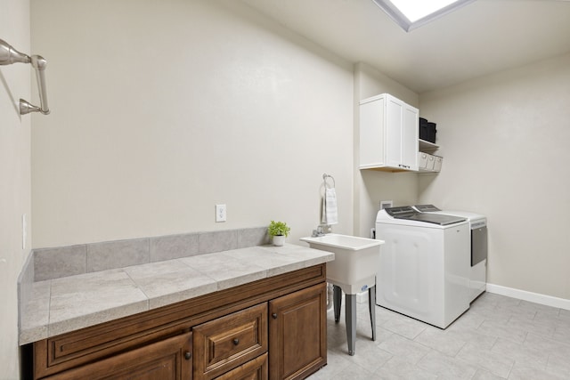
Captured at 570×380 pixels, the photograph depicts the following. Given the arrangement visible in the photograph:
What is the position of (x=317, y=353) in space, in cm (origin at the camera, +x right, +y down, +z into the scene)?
(21, 107, 180)

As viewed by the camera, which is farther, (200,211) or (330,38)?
(330,38)

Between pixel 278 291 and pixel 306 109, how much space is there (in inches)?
64.4

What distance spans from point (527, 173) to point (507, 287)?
4.40 feet

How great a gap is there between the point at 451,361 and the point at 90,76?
2.90 metres

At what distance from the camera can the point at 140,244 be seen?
1537 millimetres

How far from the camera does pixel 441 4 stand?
2.09m

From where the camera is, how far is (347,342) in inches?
82.0

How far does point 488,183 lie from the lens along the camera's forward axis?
3326 mm

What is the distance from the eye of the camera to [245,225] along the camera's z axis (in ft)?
6.69

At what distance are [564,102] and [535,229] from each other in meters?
1.36

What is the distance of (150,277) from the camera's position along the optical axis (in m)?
1.32

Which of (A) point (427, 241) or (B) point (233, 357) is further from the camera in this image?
(A) point (427, 241)

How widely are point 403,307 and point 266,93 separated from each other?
7.77 feet

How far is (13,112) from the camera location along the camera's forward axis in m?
0.85

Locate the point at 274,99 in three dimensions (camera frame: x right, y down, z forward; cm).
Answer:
(-8, -74, 224)

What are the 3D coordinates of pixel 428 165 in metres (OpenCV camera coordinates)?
(1.83, -0.31, 3.50)

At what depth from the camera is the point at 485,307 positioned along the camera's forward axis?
2881mm

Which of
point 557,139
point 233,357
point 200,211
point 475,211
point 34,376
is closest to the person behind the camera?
point 34,376

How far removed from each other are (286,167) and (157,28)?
4.25 ft

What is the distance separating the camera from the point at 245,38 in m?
2.05

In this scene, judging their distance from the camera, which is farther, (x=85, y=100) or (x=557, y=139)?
(x=557, y=139)

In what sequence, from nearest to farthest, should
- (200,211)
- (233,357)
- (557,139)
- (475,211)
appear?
(233,357), (200,211), (557,139), (475,211)
